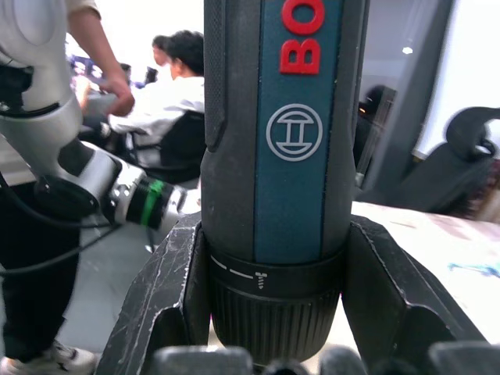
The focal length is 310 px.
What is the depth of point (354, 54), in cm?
6.3
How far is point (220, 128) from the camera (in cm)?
6.7
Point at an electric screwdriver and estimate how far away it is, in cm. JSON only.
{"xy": [282, 58], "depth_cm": 6.0}
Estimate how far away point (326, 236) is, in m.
0.072
